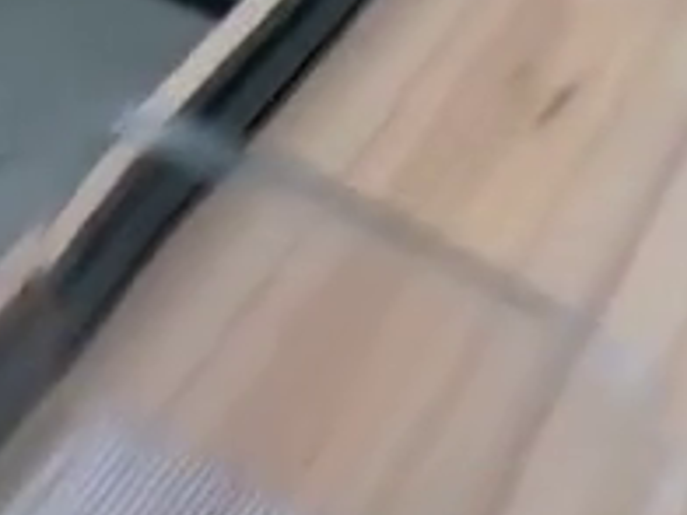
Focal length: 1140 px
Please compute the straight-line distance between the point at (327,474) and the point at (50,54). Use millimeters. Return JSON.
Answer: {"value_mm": 1423}
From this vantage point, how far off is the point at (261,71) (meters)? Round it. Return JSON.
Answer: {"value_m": 0.40}
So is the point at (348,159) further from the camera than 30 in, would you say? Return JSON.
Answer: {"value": false}
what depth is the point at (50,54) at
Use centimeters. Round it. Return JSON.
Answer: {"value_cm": 164}
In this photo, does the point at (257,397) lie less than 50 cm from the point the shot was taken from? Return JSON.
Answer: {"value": true}
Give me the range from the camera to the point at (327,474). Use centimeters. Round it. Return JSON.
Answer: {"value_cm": 32}
